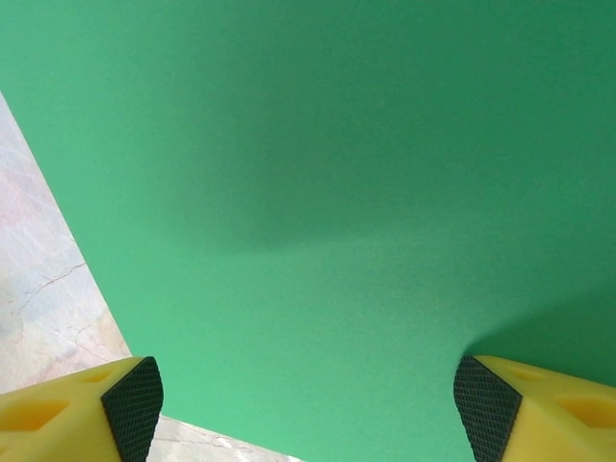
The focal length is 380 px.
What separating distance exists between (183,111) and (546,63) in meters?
0.081

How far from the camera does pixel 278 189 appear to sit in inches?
3.77

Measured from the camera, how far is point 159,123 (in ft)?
0.347

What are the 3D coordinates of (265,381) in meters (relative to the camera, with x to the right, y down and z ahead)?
(-0.014, 0.053, 0.134)

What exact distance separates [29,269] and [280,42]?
0.182 m

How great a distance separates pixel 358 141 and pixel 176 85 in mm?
51

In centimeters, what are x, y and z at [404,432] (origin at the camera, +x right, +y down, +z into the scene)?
(3.0, 5.9, 11.1)

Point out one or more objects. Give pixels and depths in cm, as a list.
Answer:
- sheet (319, 192): 9.1 cm

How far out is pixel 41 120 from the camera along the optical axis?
131 millimetres

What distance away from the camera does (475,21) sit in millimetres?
62

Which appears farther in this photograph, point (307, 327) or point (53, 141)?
point (53, 141)

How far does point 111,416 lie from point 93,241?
9.4 cm

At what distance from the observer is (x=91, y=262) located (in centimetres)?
15.7

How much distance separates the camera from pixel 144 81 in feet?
0.334

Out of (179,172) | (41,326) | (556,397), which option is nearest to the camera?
(556,397)

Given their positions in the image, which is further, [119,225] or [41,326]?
[41,326]

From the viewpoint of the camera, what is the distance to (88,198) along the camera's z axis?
138mm

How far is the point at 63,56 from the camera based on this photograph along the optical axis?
11.3 centimetres
